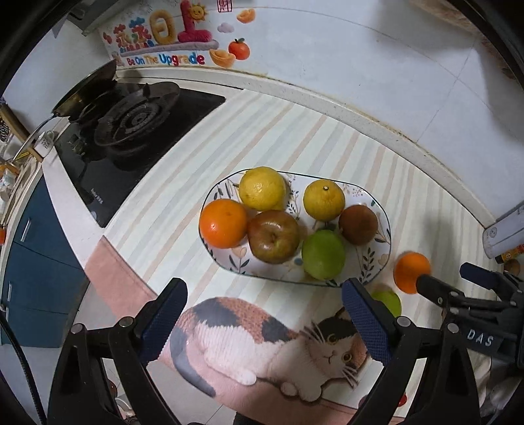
**Which way should the wrist camera pan, left or right, to bring the brown fruit at (358, 224) to the middle of the image?
1) left 2) right**
2) right

**To hold on to the floral plate at (372, 258) for as long as possible while panning, which way should the camera go, left or right?
1) right 2) left**
1) right

**To guide a person at the camera from the brownish apple to the brown fruit at (358, 224), do I say go right or left?
1) left 2) right**
2) right

